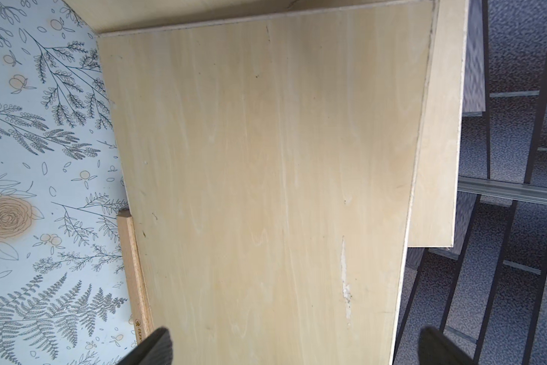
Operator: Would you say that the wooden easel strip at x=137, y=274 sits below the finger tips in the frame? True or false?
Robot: False
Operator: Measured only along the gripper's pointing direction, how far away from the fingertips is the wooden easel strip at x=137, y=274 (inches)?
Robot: 7.0 inches
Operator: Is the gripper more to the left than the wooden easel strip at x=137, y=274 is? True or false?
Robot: False
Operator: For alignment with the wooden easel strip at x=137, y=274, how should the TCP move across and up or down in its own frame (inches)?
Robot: Left 7.6 inches / down 5.5 inches
